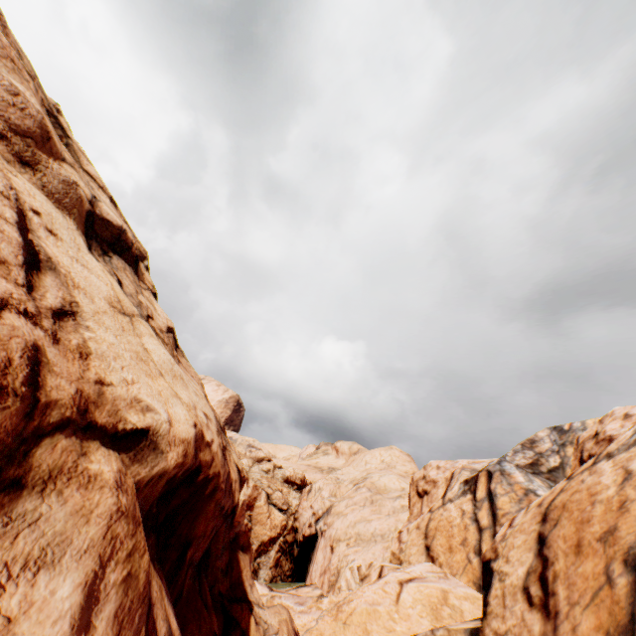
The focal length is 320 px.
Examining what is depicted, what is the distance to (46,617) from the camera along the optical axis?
2.75m

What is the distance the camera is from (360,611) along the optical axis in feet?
50.7

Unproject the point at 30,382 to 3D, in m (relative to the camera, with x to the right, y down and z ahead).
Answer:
(-2.97, 0.66, 3.29)

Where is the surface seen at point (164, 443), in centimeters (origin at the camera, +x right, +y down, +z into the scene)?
(-253, 207, 523)

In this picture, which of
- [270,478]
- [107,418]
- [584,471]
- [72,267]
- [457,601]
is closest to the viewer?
[107,418]

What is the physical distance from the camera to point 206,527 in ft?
24.5

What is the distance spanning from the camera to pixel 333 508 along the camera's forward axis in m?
29.1

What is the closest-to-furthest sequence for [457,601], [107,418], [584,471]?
[107,418]
[584,471]
[457,601]

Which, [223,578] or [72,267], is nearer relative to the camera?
[72,267]

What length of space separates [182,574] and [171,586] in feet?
0.97

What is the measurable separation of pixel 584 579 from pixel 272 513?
3071 centimetres

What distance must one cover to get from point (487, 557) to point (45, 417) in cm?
1394

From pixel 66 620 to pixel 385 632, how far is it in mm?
16879

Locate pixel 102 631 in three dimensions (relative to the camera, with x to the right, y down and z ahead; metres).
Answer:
(-2.16, 3.14, 3.19)

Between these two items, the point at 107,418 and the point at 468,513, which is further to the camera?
the point at 468,513

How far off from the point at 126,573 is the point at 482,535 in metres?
18.7

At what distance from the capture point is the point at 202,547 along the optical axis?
758cm

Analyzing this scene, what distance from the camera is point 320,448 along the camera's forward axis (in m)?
62.2

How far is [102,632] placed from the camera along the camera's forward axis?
318cm

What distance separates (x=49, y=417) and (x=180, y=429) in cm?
259

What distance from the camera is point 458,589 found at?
1536cm

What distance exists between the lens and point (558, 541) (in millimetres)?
8430

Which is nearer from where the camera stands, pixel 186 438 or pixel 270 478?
pixel 186 438
